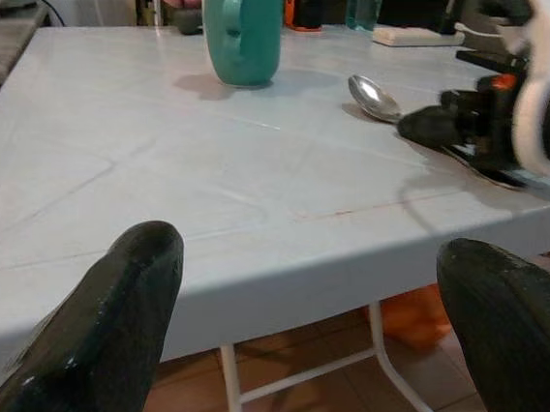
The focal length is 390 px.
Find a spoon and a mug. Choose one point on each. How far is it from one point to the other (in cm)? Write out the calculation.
Spoon: at (374, 97), depth ≈ 35.1 cm
Mug: at (244, 36), depth ≈ 35.9 cm
Difference in the image plane ≈ 13.1 cm
Depth difference = 35.9 − 35.1 = 0.8 cm
Straight-line distance = √(difference in the image plane² + depth difference²) = √(13.1² + 0.8²) = 13.1 cm
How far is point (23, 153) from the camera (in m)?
0.26
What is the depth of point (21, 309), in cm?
14.3
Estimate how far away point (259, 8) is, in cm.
35.5
